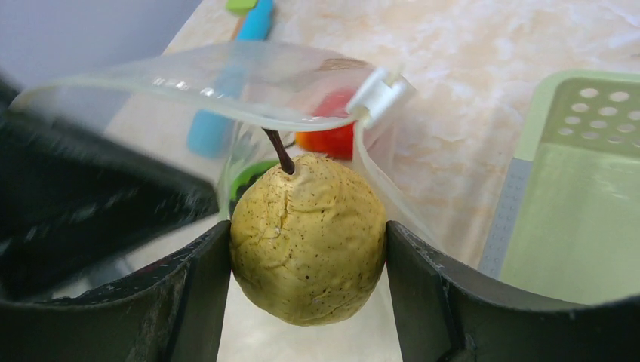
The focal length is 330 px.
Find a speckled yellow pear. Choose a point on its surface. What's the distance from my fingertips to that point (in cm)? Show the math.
Where the fingertips would meet: at (311, 228), depth ≈ 14.9 cm
Speckled yellow pear: at (309, 215), depth ≈ 11.6 cm
Forward = object depth - fingertip depth = 11.6 - 14.9 = -3.3 cm
Right of the fingertips ≈ 0.0 cm
Down from the fingertips ≈ -0.9 cm
Distance = √(forward² + right² + down²) = √((-3.3)² + 0.0² + (-0.9)²) = 3.4 cm
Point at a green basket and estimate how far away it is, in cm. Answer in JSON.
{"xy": [563, 245], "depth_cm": 23.8}
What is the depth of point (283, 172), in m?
0.126
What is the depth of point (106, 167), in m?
0.120
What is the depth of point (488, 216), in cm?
26.4
